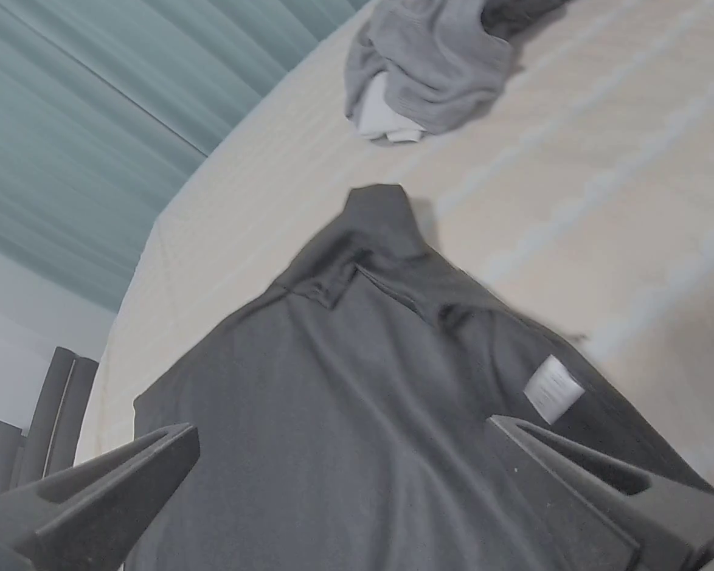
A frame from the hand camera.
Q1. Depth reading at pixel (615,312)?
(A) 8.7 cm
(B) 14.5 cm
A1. (B)

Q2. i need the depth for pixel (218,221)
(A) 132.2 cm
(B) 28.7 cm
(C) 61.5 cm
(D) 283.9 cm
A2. (C)

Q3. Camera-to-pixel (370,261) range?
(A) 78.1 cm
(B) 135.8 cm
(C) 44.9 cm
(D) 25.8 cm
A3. (D)

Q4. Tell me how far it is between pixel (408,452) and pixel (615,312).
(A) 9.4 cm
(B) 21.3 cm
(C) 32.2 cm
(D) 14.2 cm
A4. (D)

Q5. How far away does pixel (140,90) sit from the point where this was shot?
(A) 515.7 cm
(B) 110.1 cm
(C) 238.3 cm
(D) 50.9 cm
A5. (B)

